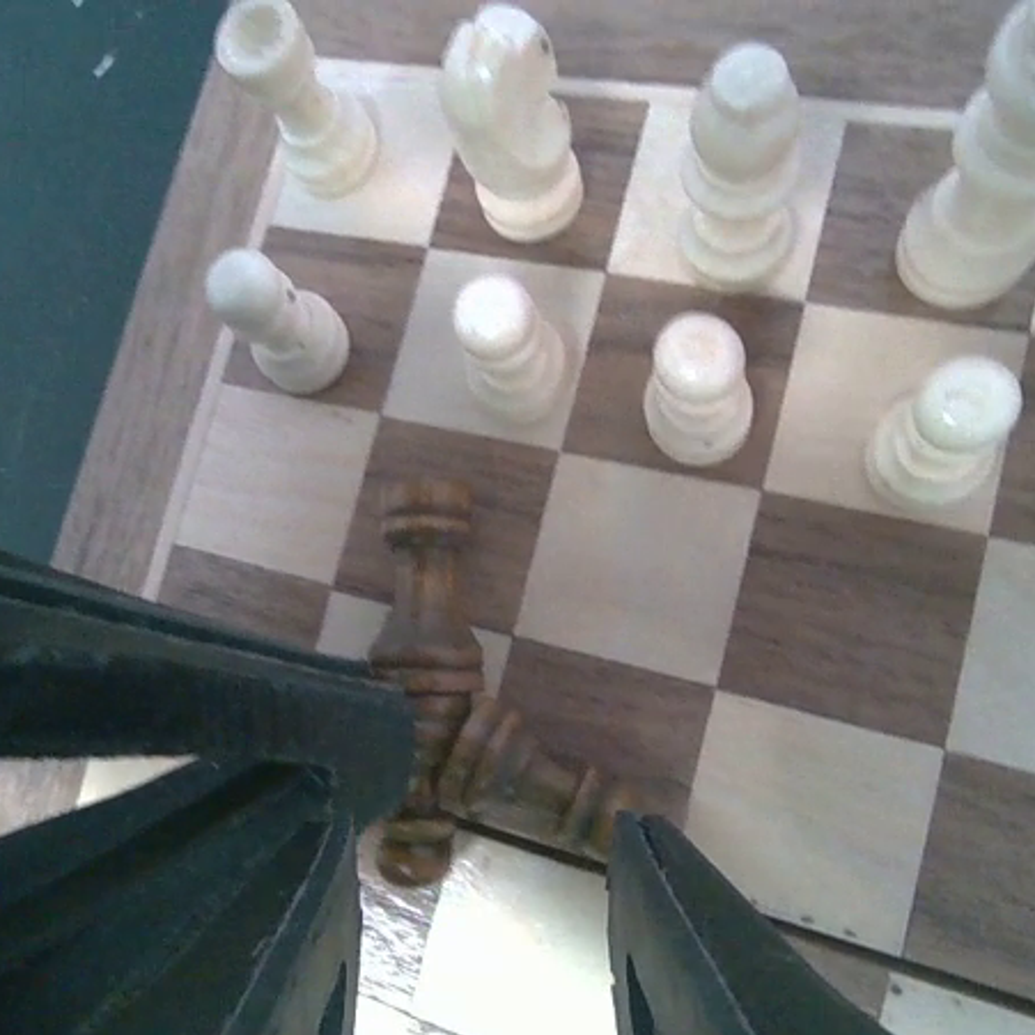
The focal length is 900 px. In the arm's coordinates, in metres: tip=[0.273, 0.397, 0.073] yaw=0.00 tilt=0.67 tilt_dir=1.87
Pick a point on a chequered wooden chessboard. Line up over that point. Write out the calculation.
Chequered wooden chessboard: at (921, 724)
Where the gripper would land: (532, 830)
Gap right in the image ≈ 0.053 m
Gap up in the image ≈ 0.015 m
Image right, in the arm's axes = (cos(yaw), sin(yaw)) = (cos(0.00), sin(0.00)) = (1.000, 0.000)
Image up, in the arm's axes = (-sin(yaw), cos(yaw)) = (0.000, 1.000)
Move = gap right · image right + gap up · image up = 0.053 · (1.000, 0.000) + 0.015 · (0.000, 1.000) = (0.053, 0.015) m
Goal = tip + move = (0.273, 0.397) + (0.053, 0.015) = (0.326, 0.412) m
Length of the move = √(0.053² + 0.015²) = 0.055 m
Lined up before moving (within 0.02 m)? 0.055 ≥ 0.02, so no
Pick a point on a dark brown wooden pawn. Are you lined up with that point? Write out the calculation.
Dark brown wooden pawn: at (427, 652)
Where the gripper would land: (532, 830)
Gap right in the image ≈ -0.013 m
Gap up in the image ≈ 0.025 m
Image right, in the arm's axes = (cos(yaw), sin(yaw)) = (cos(0.00), sin(0.00)) = (1.000, 0.000)
Image up, in the arm's axes = (-sin(yaw), cos(yaw)) = (0.000, 1.000)
Move = gap right · image right + gap up · image up = -0.013 · (1.000, 0.000) + 0.025 · (0.000, 1.000) = (-0.013, 0.025) m
Goal = tip + move = (0.273, 0.397) + (-0.013, 0.025) = (0.260, 0.422) m
Length of the move = √((-0.013)² + 0.025²) = 0.028 m
Lined up (within 0.02 m)? 0.028 ≥ 0.02, so no
